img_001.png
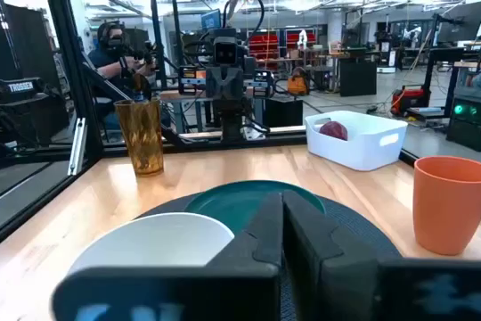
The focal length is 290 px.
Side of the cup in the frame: right.
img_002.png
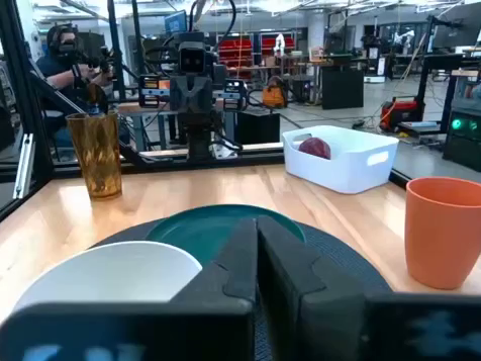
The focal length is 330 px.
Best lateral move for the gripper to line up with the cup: right.
